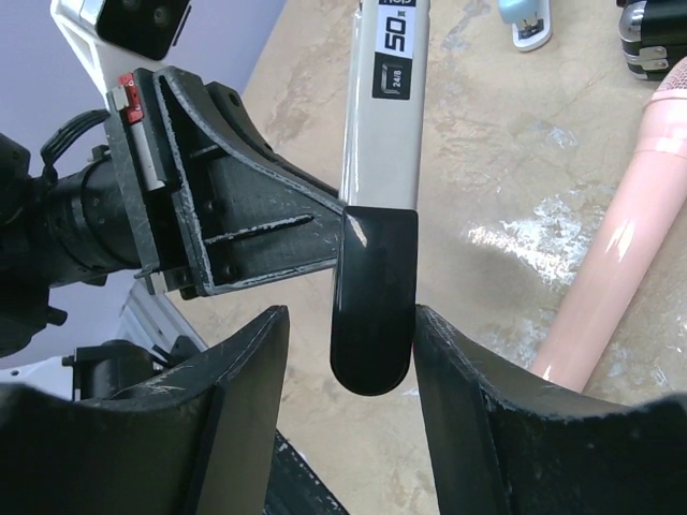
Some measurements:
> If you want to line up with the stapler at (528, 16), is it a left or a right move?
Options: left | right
right
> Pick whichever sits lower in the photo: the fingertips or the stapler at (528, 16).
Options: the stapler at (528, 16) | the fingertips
the fingertips
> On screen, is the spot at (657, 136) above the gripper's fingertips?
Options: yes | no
yes
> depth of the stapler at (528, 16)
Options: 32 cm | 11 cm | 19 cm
32 cm
